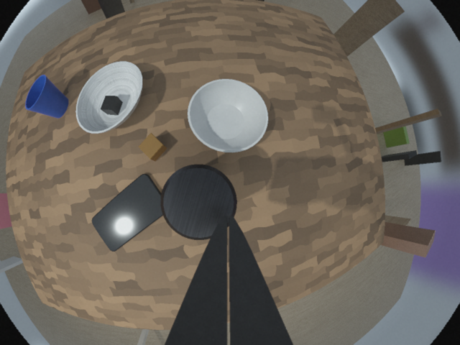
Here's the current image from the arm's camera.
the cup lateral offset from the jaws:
13.7 in to the left
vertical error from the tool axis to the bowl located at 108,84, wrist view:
5.7 in up
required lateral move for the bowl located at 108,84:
Left
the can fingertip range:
1.5 in
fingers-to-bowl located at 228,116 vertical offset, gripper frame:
2.4 in up
